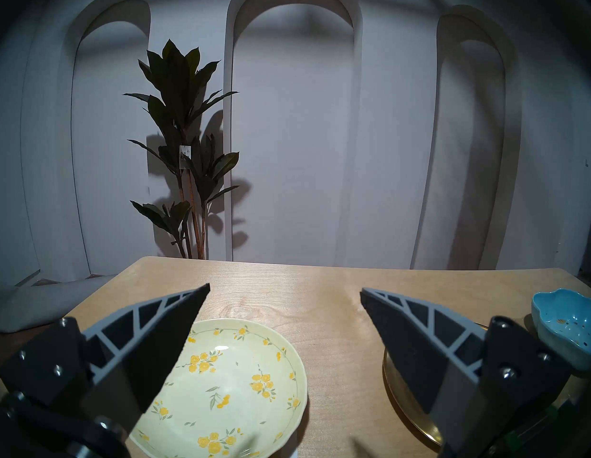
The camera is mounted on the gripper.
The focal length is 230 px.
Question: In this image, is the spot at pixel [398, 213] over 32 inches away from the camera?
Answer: yes

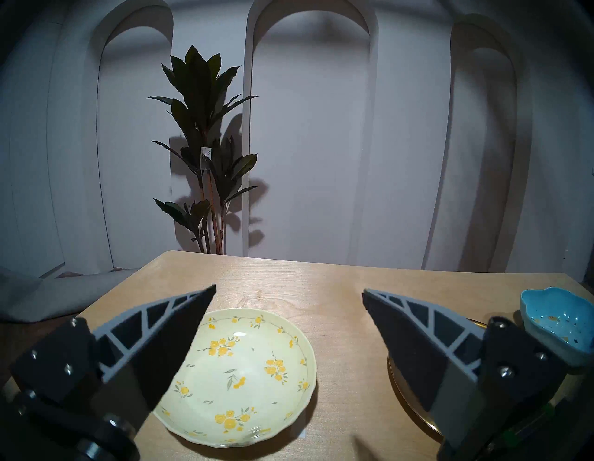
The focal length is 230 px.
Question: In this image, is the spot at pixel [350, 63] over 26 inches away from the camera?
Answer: yes

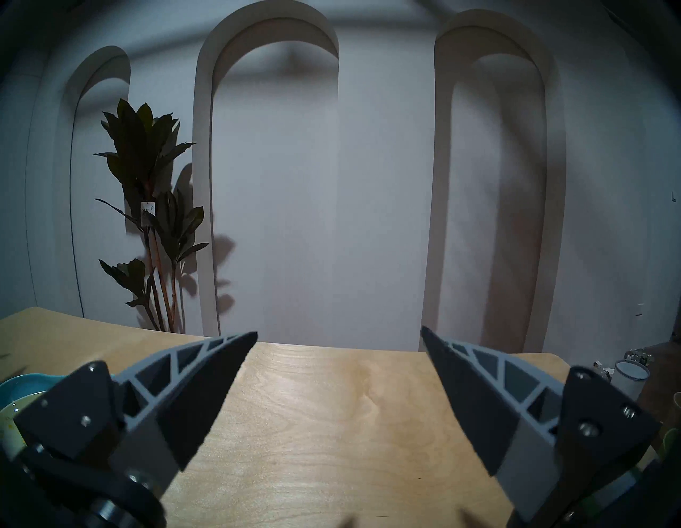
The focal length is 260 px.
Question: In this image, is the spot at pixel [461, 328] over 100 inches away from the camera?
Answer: no

